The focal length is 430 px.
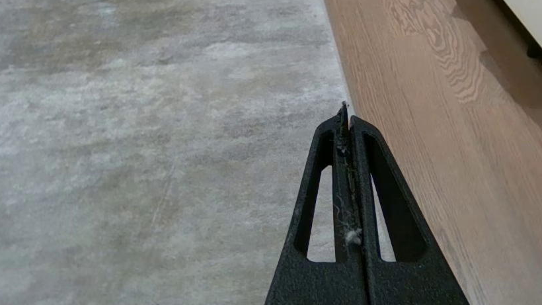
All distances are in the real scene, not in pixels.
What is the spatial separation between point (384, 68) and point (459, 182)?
1.311 ft

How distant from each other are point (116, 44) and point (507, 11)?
1.19m

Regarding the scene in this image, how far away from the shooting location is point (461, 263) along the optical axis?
762 millimetres

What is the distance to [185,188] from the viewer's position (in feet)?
3.07

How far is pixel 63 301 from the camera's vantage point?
0.80 metres

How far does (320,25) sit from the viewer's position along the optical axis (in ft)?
4.21

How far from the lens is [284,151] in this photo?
0.98 meters

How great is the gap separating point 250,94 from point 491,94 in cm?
61.8

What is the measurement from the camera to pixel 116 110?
3.661ft

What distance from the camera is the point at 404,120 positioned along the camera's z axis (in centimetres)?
100.8

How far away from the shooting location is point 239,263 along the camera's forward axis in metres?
0.81

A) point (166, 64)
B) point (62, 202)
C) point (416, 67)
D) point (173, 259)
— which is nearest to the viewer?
point (173, 259)

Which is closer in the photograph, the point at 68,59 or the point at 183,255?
the point at 183,255

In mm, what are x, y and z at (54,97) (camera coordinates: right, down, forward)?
(-570, -144, 1171)

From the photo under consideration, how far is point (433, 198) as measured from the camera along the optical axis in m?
0.86

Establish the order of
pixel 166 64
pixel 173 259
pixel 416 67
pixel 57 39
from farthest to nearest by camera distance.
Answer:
pixel 57 39, pixel 166 64, pixel 416 67, pixel 173 259

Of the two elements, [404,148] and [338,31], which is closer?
[404,148]

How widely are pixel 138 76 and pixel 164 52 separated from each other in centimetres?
11.2

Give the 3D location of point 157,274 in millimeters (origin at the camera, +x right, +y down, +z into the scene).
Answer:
(-212, 228, 816)

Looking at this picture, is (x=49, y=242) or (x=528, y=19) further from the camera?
(x=528, y=19)

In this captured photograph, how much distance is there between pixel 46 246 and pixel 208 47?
673mm

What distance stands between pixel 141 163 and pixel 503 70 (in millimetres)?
952

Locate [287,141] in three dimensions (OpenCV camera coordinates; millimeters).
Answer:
(39, -24, 994)
